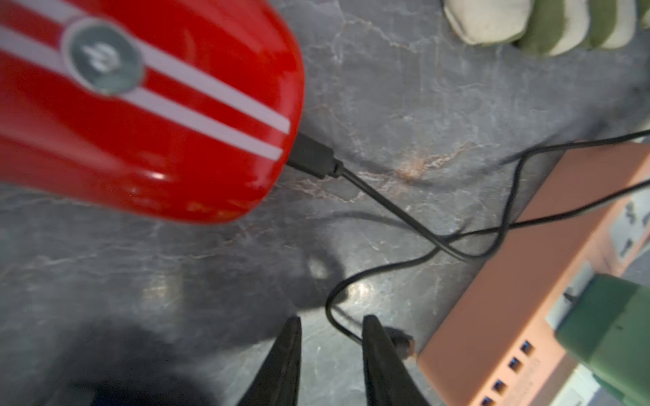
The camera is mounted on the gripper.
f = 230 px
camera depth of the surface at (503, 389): 10.9 cm
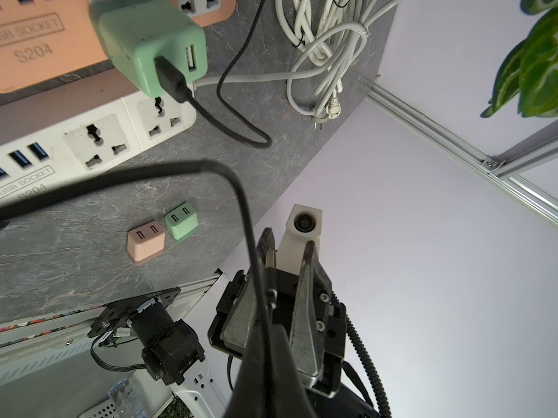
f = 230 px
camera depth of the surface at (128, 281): 35.9 cm
